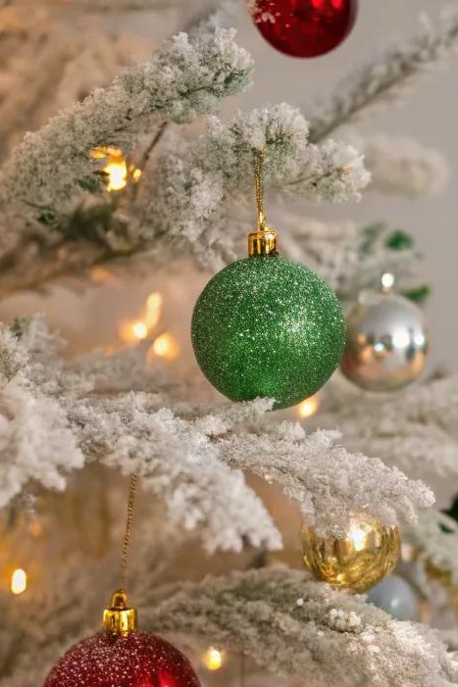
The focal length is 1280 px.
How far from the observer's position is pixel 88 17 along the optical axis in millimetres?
1117

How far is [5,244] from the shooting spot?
810mm

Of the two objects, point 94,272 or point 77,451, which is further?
point 94,272

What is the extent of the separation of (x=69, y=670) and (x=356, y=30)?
137 centimetres

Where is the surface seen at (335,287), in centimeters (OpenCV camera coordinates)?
(8, -4, 101)

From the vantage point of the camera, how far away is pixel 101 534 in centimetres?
112

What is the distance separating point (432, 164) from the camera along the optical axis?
1.12m

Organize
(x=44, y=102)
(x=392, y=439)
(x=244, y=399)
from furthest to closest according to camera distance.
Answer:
(x=44, y=102) > (x=392, y=439) > (x=244, y=399)

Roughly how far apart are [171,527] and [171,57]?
0.43 m

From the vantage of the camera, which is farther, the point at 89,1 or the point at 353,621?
the point at 89,1

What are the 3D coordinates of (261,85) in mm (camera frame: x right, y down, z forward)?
(41, -316, 1605)

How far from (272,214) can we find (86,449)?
42cm

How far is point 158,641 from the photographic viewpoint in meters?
0.70

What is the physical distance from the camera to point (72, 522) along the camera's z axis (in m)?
1.12

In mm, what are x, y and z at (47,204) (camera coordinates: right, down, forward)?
(-99, -76, 723)

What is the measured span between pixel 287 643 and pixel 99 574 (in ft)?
0.87

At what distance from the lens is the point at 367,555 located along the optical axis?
29.8 inches

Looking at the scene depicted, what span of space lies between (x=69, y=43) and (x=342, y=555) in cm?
51

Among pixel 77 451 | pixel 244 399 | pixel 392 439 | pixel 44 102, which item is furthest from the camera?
pixel 44 102

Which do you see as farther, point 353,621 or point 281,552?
point 281,552

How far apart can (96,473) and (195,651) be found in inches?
7.2

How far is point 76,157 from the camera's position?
68 cm

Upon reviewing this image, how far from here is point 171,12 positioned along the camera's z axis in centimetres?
121
